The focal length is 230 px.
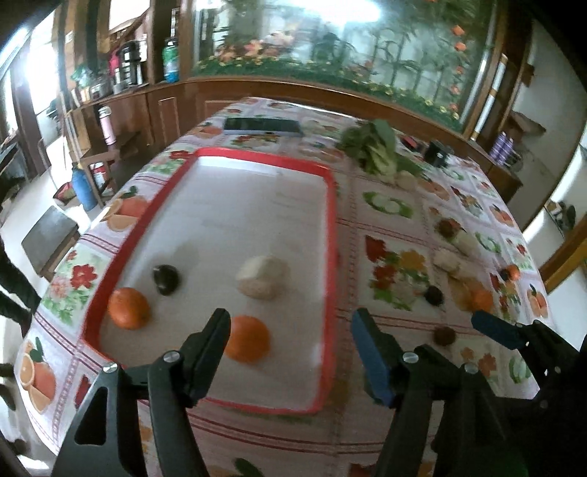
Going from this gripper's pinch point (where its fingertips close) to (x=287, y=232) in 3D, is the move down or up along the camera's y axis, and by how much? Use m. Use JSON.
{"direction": "up", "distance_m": 0.057}

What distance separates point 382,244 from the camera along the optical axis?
0.848ft

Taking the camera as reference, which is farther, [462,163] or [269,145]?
[462,163]

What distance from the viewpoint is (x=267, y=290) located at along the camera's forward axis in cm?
17.8

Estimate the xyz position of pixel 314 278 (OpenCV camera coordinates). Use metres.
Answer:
(0.024, 0.025, 0.215)

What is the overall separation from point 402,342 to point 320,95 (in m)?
1.22

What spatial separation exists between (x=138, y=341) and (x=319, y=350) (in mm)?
155

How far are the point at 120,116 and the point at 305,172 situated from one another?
145.6cm

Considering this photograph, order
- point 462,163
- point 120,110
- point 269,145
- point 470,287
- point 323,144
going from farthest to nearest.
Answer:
point 120,110 → point 462,163 → point 323,144 → point 269,145 → point 470,287

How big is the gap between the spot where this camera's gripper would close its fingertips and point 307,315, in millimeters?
66

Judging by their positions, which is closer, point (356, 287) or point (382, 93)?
point (356, 287)

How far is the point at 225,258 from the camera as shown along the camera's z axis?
215mm

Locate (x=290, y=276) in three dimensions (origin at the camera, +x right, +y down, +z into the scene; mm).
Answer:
(0, 22, 213)

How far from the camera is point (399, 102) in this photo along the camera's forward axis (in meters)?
0.97

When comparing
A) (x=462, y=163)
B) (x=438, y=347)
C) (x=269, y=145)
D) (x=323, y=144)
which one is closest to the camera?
(x=438, y=347)

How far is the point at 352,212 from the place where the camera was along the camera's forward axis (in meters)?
0.29

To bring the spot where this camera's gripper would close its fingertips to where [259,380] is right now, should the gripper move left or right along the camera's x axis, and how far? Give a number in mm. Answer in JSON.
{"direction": "left", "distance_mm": 23}

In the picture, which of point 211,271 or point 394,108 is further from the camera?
point 394,108

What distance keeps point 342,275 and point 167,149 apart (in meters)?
0.35

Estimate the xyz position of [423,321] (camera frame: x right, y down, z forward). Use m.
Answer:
(0.141, 0.072, 0.201)

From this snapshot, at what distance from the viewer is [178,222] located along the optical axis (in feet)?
0.77

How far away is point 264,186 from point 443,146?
0.47 metres

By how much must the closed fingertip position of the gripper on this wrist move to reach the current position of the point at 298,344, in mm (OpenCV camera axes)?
(7, 40, 43)

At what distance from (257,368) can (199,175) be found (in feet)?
0.86

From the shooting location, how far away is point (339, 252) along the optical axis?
0.24m

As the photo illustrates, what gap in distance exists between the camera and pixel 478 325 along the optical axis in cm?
13.5

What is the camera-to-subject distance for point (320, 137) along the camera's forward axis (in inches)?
16.72
